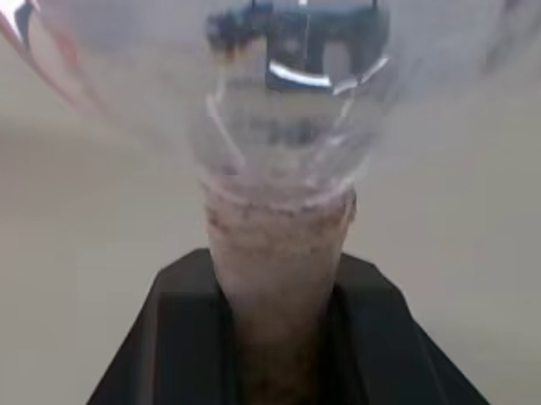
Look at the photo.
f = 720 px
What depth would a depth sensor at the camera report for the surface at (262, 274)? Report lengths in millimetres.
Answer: 72 millimetres or so.
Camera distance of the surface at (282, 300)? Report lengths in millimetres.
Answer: About 73 millimetres.
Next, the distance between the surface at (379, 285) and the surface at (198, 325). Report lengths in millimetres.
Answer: Around 21 millimetres.
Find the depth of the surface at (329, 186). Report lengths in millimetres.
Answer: Its depth is about 69 millimetres.
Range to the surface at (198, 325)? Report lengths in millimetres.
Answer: I'd estimate 71 millimetres.
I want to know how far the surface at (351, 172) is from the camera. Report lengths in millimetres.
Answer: 69 millimetres, roughly.
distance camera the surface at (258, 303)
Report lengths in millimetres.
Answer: Close to 73 millimetres.
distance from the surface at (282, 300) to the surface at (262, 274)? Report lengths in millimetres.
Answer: Looks like 4 millimetres.
